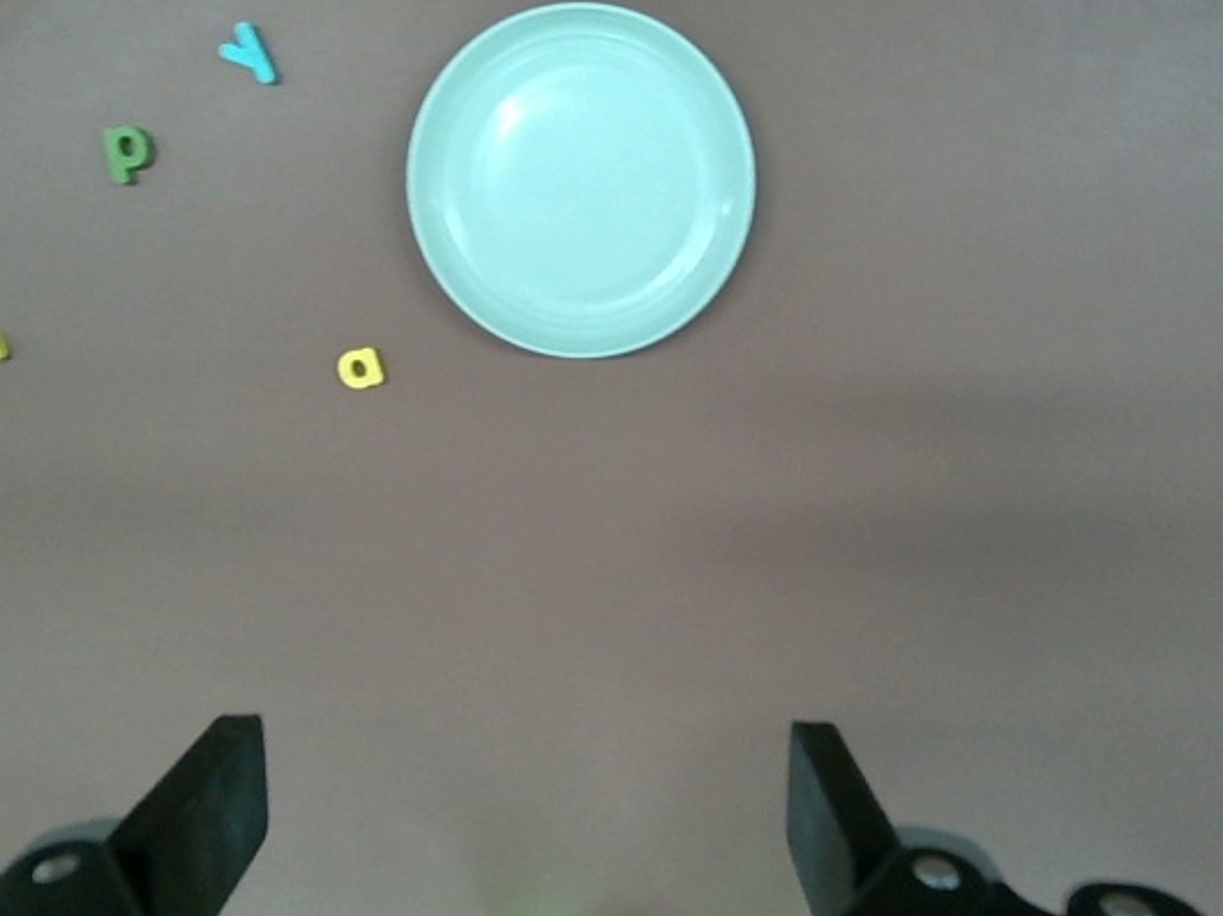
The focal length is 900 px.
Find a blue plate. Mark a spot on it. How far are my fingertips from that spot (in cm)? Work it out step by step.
Where the fingertips would meet: pixel (535, 741), depth ≈ 16.4 cm
Blue plate: pixel (580, 148), depth ≈ 52.6 cm
Ahead = object depth - fingertip depth = 52.6 - 16.4 = 36.2 cm
Right of the fingertips ≈ 0.3 cm
Down from the fingertips ≈ -21.8 cm
Straight-line distance = sqrt(ahead^2 + right^2 + down^2) = sqrt(36.2^2 + 0.3^2 + (-21.8)^2) = 42.3 cm
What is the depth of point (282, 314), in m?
0.561
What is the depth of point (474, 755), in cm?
63.8
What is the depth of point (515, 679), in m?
0.622
